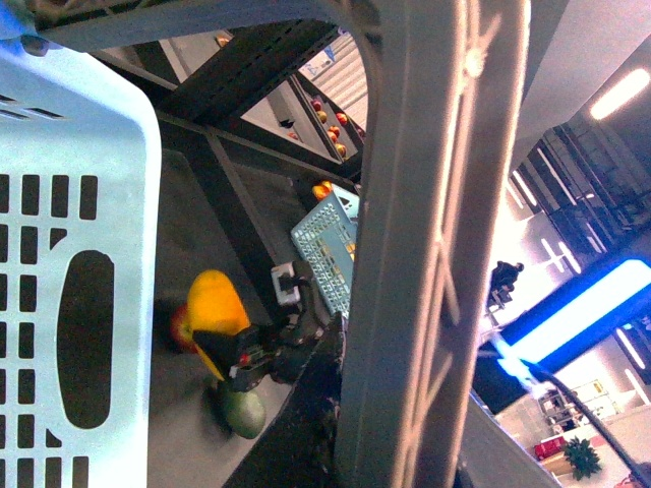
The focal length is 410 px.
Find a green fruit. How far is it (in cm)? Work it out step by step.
Location: (243, 411)
Edges: (218, 405), (264, 419)
Apparent size = √((264 - 218)² + (419 - 405)²) = 48 px
True size ≈ 6.6 cm
Depth = focal length × true size / apparent size = 410 × 6.6 / 48 = 56.4 cm
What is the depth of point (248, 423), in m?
0.54
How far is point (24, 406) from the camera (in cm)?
22.7
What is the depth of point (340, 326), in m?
0.09
